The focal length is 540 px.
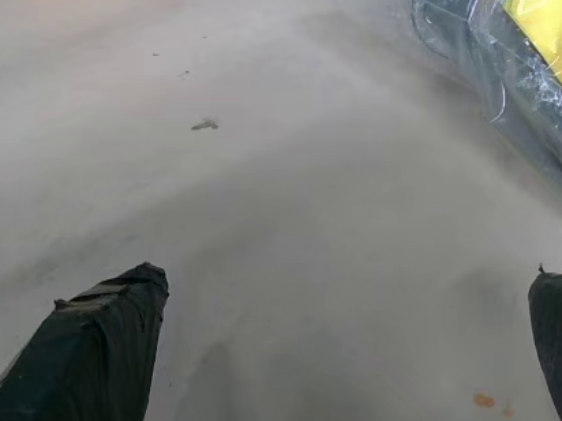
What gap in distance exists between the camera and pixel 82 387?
2.63 inches

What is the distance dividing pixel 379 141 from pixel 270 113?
1.44 inches

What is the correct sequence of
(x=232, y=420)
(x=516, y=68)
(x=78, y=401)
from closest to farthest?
1. (x=78, y=401)
2. (x=232, y=420)
3. (x=516, y=68)

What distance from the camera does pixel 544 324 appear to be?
91mm

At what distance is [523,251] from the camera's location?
0.127 m

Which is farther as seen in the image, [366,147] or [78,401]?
[366,147]

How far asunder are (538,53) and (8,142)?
0.156 m

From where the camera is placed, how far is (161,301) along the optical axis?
0.114 meters

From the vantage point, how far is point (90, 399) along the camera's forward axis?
69 millimetres

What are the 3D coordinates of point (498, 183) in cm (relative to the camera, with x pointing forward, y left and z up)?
(14.3, -5.8, 0.7)

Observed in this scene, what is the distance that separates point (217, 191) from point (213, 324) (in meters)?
0.044

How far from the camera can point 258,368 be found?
0.110 m

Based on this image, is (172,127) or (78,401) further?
(172,127)

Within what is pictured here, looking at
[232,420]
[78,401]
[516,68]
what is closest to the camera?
[78,401]

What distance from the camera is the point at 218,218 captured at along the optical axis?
0.465 feet

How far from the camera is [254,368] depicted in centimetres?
11.0

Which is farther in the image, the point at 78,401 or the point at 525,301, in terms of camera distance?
the point at 525,301

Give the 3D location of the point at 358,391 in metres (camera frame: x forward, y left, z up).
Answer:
(0.104, -0.015, -0.036)

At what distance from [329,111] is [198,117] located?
42mm

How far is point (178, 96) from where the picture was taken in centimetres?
18.5

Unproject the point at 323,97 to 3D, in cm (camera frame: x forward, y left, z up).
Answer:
(17.8, -1.4, 3.7)

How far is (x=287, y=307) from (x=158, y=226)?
0.140 ft
